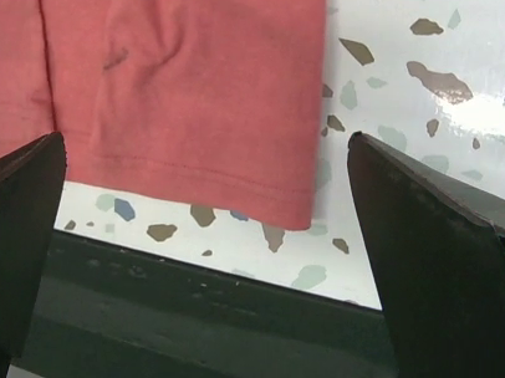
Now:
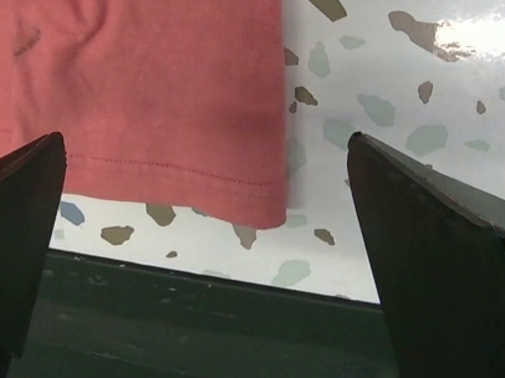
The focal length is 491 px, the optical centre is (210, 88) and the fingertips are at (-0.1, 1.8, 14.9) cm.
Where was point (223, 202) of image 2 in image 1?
[259, 205]
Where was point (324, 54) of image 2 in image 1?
[353, 90]
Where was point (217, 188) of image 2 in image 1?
[256, 193]
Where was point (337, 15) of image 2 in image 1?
[366, 60]
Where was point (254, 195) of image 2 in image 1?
[286, 201]
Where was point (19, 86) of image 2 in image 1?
[103, 94]
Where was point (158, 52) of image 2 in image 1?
[220, 77]
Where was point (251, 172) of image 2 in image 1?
[286, 180]
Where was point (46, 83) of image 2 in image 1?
[126, 94]
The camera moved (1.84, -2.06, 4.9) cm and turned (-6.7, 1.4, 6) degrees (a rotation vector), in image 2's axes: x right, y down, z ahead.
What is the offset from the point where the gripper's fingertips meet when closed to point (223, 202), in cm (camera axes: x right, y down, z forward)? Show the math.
Same point in image 1: (259, 205)
Lens distortion: small
Without the rotation = (259, 205) rotated by (6.7, -1.4, -6) degrees = (255, 141)
Disparity in y = 141 − 202 = -61 px
Pixels from centre = 141 − 88 = 53 px
Depth = (focal length × move down − pixels from centre × move ahead) ÷ disparity = (491 × (-2.06) − 53 × 4.9) ÷ (-61) = (-1011.46 − 259.7) ÷ (-61) = -1271.16 ÷ (-61) = 20.8 cm
Right of the camera = (x − centre x) × depth ÷ focal length = (223 − 210) × 20.8 ÷ 491 = 0.6 cm
Down from the camera = (y − centre y) × depth ÷ focal length = (202 − 88) × 20.8 ÷ 491 = 4.8 cm
Offset = (right, down, depth) − fingertips = (0.6, 4.8, 20.8) − (-0.1, 1.8, 14.9) = (0.7, 3.0, 5.9) cm
Is that point where the fingertips would close? no
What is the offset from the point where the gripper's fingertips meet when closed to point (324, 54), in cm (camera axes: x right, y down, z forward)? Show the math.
Same point in image 1: (353, 90)
Lens distortion: small
Without the rotation = (353, 90) rotated by (6.7, -1.4, -6) degrees = (338, 18)
Disparity in y = 18 − 54 = -36 px
Pixels from centre = 18 − 88 = -70 px
Depth = (focal length × move down − pixels from centre × move ahead) ÷ disparity = (491 × (-2.06) − (-70) × 4.9) ÷ (-36) = (-1011.46 − (-343)) ÷ (-36) = -668.46 ÷ (-36) = 18.6 cm
Right of the camera = (x − centre x) × depth ÷ focal length = (324 − 210) × 18.6 ÷ 491 = 4.3 cm
Down from the camera = (y − centre y) × depth ÷ focal length = (54 − 88) × 18.6 ÷ 491 = -1.3 cm
Offset = (right, down, depth) − fingertips = (4.3, -1.3, 18.6) − (-0.1, 1.8, 14.9) = (4.4, -3.1, 3.7) cm
Is that point where the fingertips would close? no
